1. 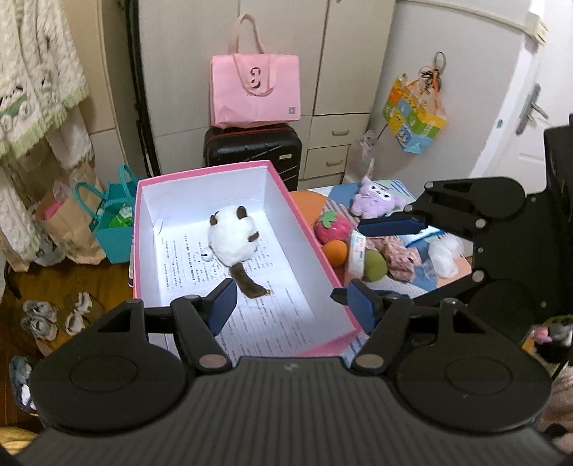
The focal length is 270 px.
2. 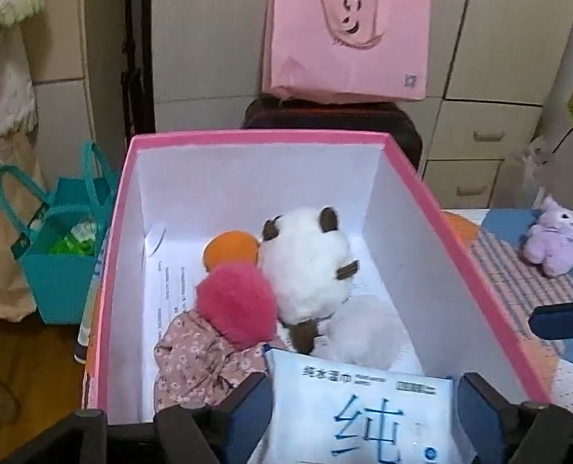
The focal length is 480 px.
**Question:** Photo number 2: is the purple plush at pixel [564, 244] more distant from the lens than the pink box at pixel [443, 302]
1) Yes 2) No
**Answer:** 1

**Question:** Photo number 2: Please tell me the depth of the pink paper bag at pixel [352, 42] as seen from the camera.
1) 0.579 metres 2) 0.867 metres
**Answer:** 2

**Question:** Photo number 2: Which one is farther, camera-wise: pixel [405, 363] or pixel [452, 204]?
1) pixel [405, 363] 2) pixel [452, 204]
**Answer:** 2

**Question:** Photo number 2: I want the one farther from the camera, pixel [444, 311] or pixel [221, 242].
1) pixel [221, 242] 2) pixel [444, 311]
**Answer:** 1

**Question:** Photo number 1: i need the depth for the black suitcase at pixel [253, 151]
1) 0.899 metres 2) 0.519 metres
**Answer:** 1

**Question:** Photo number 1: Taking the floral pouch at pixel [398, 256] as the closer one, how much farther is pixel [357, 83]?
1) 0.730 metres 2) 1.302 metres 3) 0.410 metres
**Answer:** 1

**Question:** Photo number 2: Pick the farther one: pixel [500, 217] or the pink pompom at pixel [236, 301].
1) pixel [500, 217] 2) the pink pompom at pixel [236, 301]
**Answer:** 1

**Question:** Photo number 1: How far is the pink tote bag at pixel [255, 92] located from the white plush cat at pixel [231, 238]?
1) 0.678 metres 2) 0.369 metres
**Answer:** 1

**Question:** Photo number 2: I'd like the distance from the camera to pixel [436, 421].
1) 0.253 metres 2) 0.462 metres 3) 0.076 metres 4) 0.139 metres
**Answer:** 1

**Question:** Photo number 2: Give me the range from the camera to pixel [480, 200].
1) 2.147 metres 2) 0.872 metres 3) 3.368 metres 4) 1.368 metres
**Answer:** 4

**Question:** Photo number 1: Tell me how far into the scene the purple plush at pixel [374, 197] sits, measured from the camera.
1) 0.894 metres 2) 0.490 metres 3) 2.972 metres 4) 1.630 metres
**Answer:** 2

